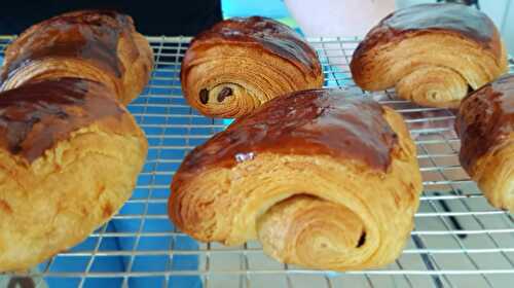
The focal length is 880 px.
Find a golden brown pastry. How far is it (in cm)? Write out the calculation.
Position in the image: (304, 182)
Edges: (171, 188), (419, 178)
Size in pixels = sqrt((419 - 171)**2 + (188 - 178)**2) = 248 px
Real size ~ 8.5 cm
Depth = focal length * real size / size in pixels = 880 * 8.5 / 248 = 30.2 cm
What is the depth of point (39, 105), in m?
0.328
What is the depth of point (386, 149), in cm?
30.7
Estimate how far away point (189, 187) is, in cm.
30.9
